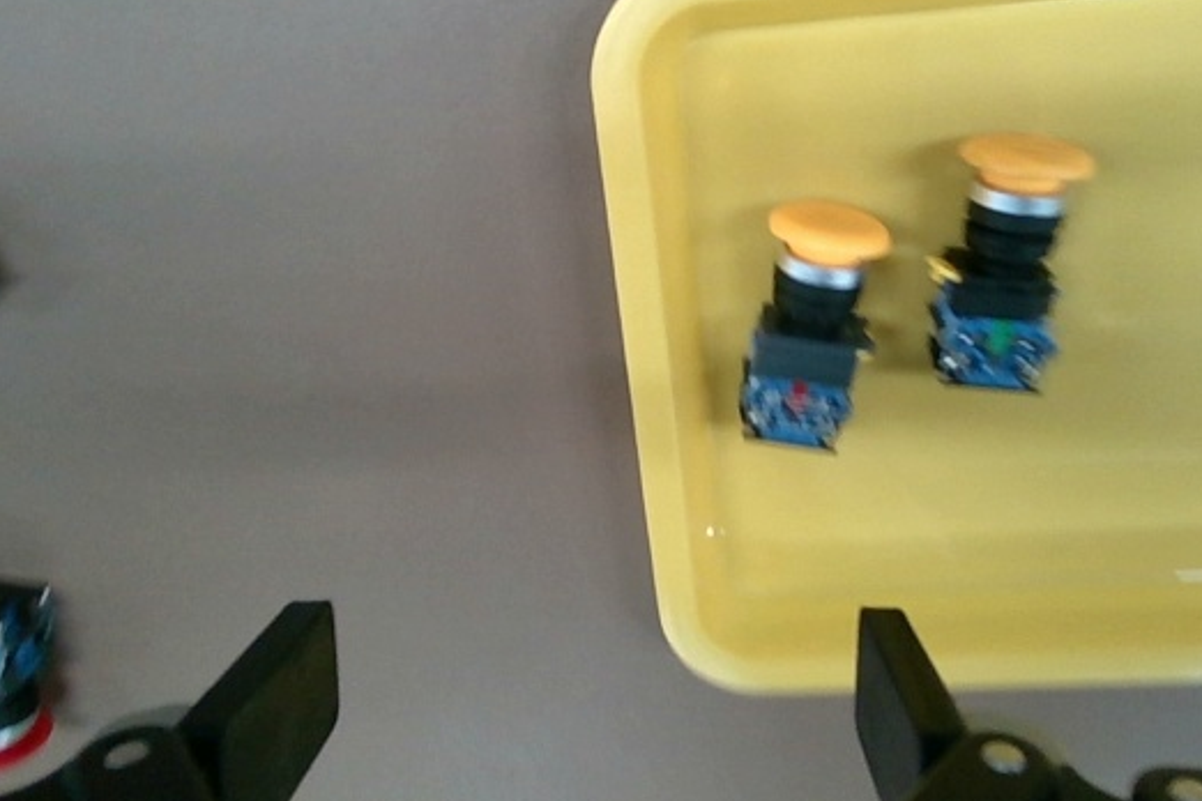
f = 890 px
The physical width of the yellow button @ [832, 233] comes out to 4 cm.
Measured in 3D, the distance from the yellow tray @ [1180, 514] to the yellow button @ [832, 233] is 18 cm.
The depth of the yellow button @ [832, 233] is 27 cm.
